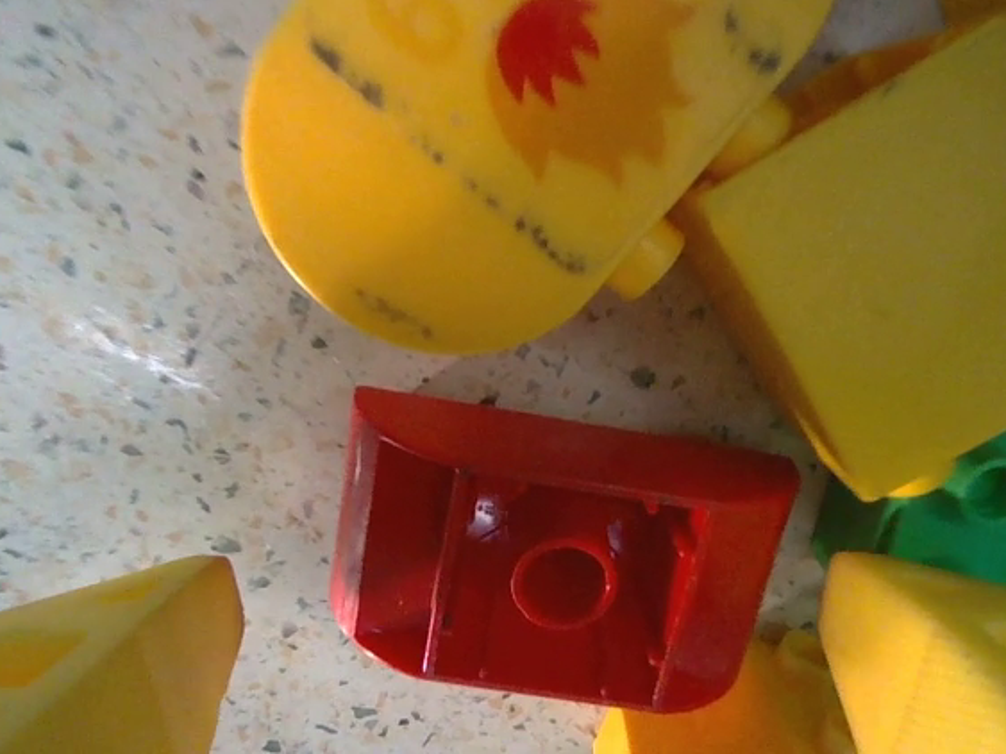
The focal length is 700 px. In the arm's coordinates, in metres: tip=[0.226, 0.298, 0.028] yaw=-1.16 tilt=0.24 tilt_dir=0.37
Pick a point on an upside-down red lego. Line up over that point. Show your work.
Upside-down red lego: pixel (561, 549)
Where the gripper would land: (529, 592)
Error right in the image ≈ 0.004 m
Error up in the image ≈ 0.007 m
Image right, in the arm's axes = (cos(yaw), sin(yaw)) = (cos(-1.16), sin(-1.16)) = (0.399, -0.917)
Image up, in the arm's axes = (-sin(yaw), cos(yaw)) = (0.917, 0.399)
Move = error right × image right + error up × image up = 0.004 × (0.399, -0.917) + 0.007 × (0.917, 0.399) = (0.008, -0.001) m
New position = tip + move = (0.226, 0.298) + (0.008, -0.001) = (0.234, 0.297) m
Distance to move = √(0.008² + (-0.001)²) = 0.008 m
Lined up before moving (within 0.02 m)? 0.008 < 0.02, so yes
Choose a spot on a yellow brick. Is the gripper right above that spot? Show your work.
Yellow brick: pixel (901, 254)
Where the gripper would land: (529, 592)
Error right in the image ≈ 0.036 m
Error up in the image ≈ 0.047 m
Image right, in the arm's axes = (cos(yaw), sin(yaw)) = (cos(-1.16), sin(-1.16)) = (0.399, -0.917)
Image up, in the arm's axes = (-sin(yaw), cos(yaw)) = (0.917, 0.399)
Move = error right × image right + error up × image up = 0.036 × (0.399, -0.917) + 0.047 × (0.917, 0.399) = (0.057, -0.014) m
New position = tip + move = (0.226, 0.298) + (0.057, -0.014) = (0.283, 0.284) m
Distance to move = √(0.057² + (-0.014)²) = 0.059 m
Lined up (within 0.02 m)? 0.059 ≥ 0.02, so no
